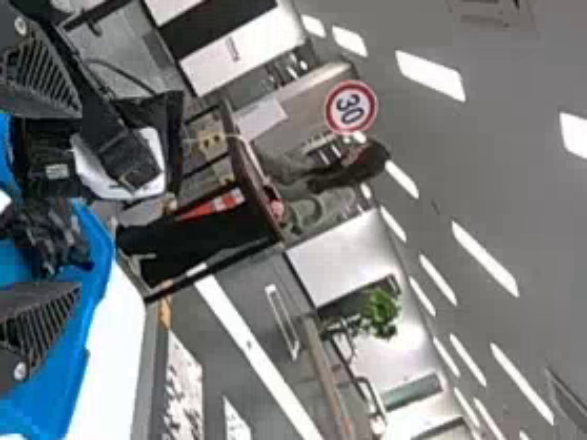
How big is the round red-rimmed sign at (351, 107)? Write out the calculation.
Actual size ≈ 43.5 cm
Edge pixels: (325, 107), (377, 107)
Size in pixels = 377 − 325 = 52 px
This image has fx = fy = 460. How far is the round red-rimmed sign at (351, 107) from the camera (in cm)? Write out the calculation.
Distance = focal length × actual size ÷ size in pixels = 460 × 43.5 ÷ 52 = 384.8 cm
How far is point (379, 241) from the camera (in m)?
9.030
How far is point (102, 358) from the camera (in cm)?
62.9
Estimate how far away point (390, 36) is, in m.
4.782
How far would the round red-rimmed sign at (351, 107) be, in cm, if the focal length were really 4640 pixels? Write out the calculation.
Distance = focal length × actual size ÷ size in pixels = 4640 × 43.5 ÷ 52 = 3881.5 cm
